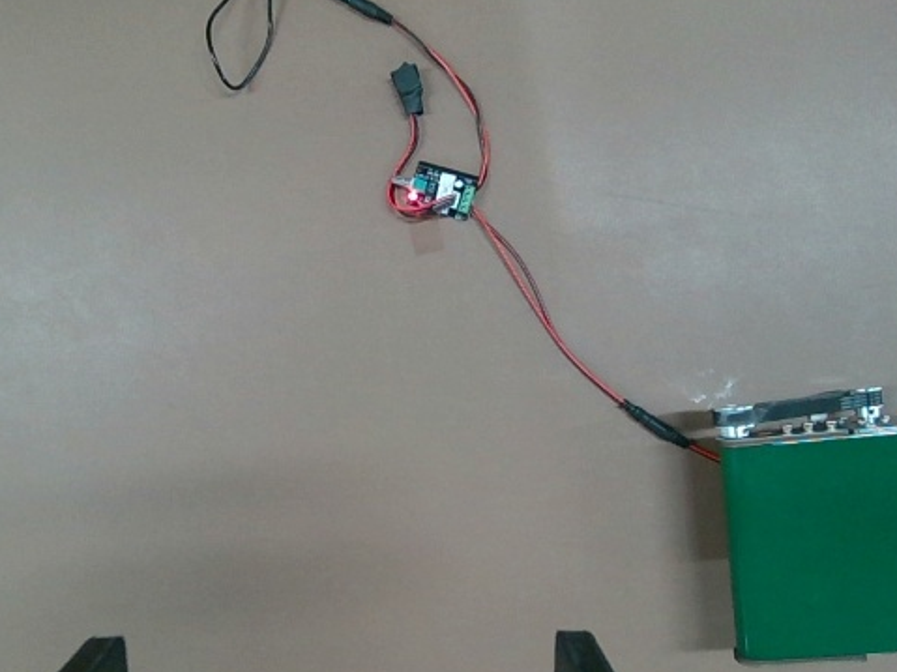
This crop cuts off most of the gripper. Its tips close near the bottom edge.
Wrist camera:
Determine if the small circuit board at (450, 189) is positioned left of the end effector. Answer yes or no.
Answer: No.
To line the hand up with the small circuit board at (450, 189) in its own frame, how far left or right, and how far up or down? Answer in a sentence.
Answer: Aligning the claw with the small circuit board at (450, 189) in the gripper's frame takes 5.4 cm right and 17.1 cm up.
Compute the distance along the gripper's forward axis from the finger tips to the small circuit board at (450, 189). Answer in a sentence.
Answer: For the fingertips to be even with the small circuit board at (450, 189), the arm must advance 40.9 cm.
